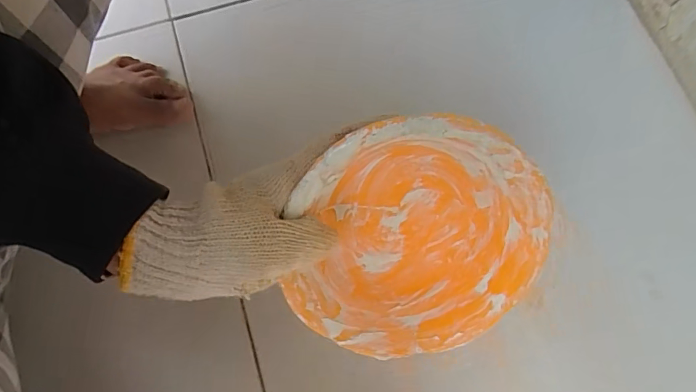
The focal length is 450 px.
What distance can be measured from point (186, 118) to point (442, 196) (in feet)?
0.969

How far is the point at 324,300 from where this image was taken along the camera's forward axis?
0.975 feet

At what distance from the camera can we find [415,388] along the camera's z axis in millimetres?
404

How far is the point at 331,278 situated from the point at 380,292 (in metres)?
0.043

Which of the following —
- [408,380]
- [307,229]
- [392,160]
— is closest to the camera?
[307,229]

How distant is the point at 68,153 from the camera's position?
24.3 cm

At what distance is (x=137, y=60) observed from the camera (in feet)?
1.579

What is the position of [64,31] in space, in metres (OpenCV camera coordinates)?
(-0.165, -0.096, 0.262)

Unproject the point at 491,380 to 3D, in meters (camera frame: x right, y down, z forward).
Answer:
(0.127, 0.164, 0.400)

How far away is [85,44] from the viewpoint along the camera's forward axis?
0.933 feet

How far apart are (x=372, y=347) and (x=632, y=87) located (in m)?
0.424

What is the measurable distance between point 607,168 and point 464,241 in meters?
0.301

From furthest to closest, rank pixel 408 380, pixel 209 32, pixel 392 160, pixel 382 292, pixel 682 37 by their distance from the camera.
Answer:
1. pixel 209 32
2. pixel 682 37
3. pixel 408 380
4. pixel 382 292
5. pixel 392 160

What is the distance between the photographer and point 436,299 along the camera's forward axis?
323mm

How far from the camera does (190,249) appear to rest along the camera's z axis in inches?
8.87

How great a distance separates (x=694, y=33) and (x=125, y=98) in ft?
1.836

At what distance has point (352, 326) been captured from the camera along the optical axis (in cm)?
30.5

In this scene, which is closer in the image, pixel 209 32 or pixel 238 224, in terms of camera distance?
pixel 238 224

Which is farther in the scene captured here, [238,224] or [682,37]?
[682,37]

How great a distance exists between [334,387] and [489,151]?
26.3cm

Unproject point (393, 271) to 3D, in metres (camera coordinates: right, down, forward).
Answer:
(0.034, 0.056, 0.336)

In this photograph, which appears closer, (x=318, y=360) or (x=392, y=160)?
(x=392, y=160)

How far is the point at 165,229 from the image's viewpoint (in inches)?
8.97
